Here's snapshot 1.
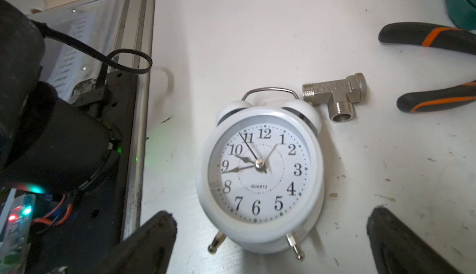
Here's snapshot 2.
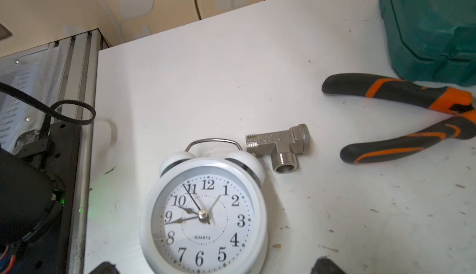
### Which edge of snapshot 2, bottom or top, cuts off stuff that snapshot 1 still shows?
Bottom

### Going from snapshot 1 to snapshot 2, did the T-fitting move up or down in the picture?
Down

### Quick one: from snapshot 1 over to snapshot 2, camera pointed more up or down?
Up

